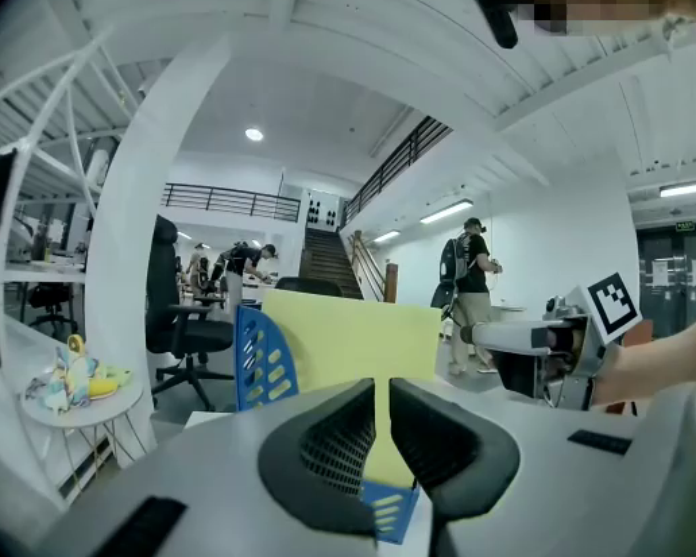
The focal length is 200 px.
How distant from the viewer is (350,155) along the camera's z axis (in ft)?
20.77

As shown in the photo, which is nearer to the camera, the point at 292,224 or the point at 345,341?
the point at 345,341

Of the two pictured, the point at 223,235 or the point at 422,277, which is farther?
the point at 223,235

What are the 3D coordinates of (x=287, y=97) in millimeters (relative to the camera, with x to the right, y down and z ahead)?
(-1631, -4458, 4078)

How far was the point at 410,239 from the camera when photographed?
15.255 feet

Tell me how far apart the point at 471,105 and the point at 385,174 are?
111.86 inches

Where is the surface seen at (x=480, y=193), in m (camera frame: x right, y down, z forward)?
(2.091, -1.389, 2.702)

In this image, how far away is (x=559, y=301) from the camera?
157 mm

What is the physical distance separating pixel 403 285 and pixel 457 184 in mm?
2706

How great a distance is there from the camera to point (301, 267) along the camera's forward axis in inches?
107.86

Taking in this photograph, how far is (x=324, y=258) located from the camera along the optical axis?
5081 millimetres

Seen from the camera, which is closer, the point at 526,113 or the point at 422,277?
the point at 526,113

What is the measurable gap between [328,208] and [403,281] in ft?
16.68

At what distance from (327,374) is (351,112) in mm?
6293

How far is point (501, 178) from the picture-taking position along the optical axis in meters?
2.20

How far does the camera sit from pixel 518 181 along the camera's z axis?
2.11m

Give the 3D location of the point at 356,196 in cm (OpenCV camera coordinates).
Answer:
(22.1, -242.0, 575.0)

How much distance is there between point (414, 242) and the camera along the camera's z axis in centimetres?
448.3

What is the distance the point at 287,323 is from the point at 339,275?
4253mm

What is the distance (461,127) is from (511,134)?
58.8 cm

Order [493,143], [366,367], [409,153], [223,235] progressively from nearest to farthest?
1. [366,367]
2. [493,143]
3. [409,153]
4. [223,235]

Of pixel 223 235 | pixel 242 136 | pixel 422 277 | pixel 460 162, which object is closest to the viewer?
pixel 460 162

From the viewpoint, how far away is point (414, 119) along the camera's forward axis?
436.8cm
